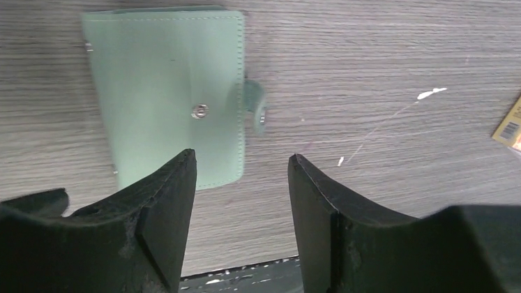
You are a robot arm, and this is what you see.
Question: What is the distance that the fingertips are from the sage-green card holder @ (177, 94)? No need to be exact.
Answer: ~5 cm

